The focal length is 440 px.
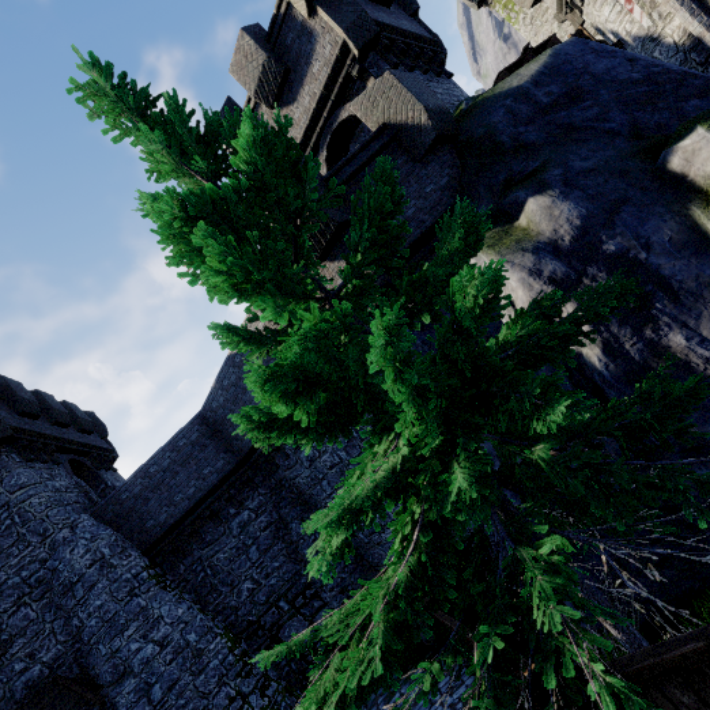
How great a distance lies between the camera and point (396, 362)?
3429 millimetres

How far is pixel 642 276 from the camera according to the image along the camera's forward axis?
7.13 m

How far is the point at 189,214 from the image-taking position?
17.1 ft

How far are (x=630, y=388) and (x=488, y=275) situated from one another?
5170mm

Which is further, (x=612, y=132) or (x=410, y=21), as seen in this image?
(x=410, y=21)

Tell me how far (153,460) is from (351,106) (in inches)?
568

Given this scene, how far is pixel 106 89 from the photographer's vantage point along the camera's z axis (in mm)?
6102

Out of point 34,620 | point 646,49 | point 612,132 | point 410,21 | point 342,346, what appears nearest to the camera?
point 342,346

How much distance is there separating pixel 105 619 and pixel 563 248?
674 inches

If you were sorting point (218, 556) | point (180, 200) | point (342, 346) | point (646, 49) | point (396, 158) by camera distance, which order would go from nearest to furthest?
point (342, 346) < point (180, 200) < point (396, 158) < point (218, 556) < point (646, 49)

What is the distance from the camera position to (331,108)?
46.2 ft

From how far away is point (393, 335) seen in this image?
125 inches

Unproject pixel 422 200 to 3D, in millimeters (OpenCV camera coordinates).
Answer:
(1627, -3609, 10502)

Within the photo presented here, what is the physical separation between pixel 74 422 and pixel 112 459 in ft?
9.69

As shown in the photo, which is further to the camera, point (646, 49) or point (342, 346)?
point (646, 49)

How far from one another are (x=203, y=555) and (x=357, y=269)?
1606cm

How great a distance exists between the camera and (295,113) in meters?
14.7

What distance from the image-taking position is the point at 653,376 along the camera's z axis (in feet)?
19.1

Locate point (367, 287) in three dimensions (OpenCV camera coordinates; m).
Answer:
(0.21, -0.95, 6.42)

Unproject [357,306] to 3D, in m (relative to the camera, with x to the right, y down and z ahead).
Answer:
(0.05, -0.69, 6.57)

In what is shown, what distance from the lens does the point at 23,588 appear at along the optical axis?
1457 centimetres

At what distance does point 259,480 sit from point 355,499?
15.0 m

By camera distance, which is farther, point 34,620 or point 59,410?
point 59,410
